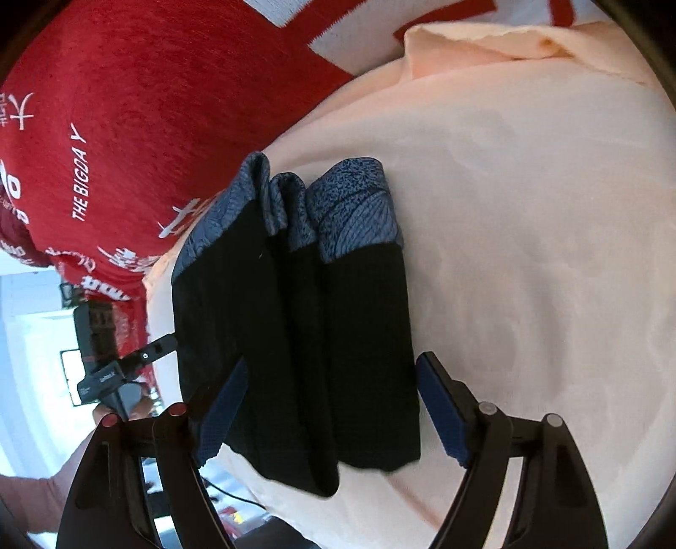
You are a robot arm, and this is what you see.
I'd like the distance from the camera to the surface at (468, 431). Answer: ~64 mm.
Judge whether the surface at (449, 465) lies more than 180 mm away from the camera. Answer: No.
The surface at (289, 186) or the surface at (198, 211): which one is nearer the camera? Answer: The surface at (289, 186).
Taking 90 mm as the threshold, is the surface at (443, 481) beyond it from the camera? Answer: Yes.
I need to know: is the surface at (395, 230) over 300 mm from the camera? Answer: No.
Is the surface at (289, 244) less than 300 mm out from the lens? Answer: Yes.
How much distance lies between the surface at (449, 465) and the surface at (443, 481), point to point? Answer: ~15 mm.
